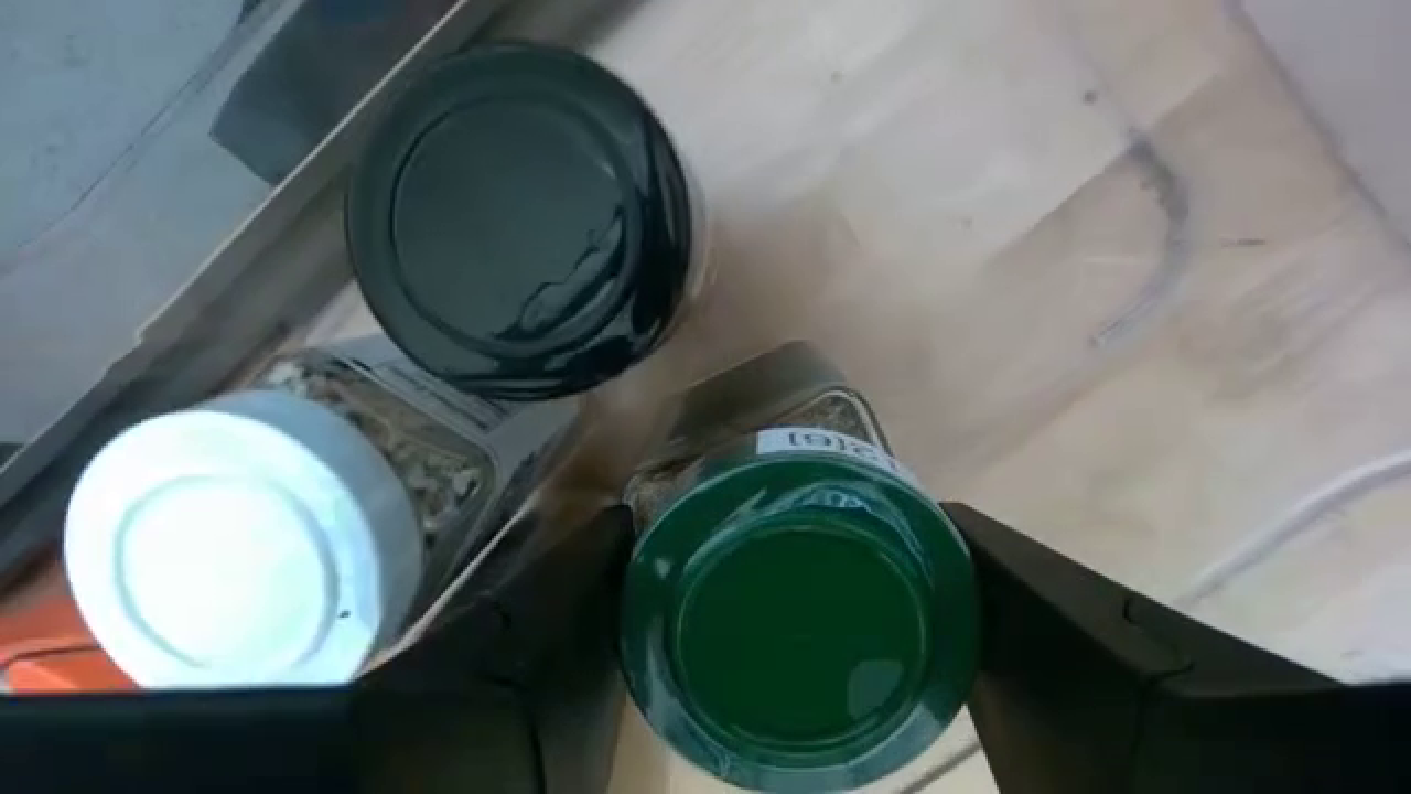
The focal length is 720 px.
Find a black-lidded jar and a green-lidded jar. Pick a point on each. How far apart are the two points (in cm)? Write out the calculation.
Black-lidded jar: pixel (525, 230), depth ≈ 8.9 cm
Green-lidded jar: pixel (801, 609), depth ≈ 8.0 cm
Difference across the image ≈ 5.6 cm
Depth difference = 8.9 − 8.0 = 0.9 cm
Straight-line distance = √(difference across the image² + depth difference²) = √(5.6² + 0.9²) = 5.7 cm
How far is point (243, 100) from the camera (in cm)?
18.8
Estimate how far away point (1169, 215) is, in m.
0.185
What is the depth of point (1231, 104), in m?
0.179
